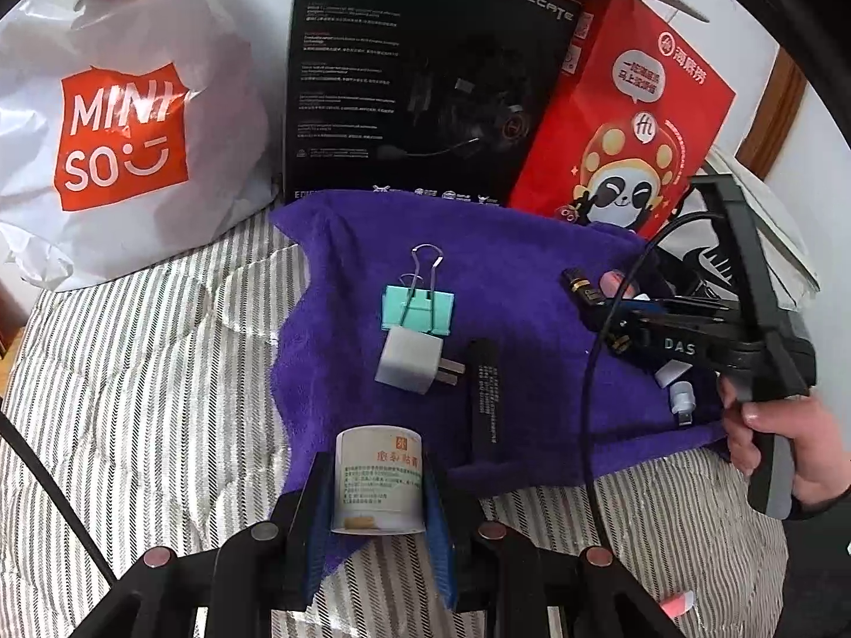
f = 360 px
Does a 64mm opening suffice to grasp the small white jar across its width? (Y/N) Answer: Y
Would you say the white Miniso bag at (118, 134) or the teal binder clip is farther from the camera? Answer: The teal binder clip
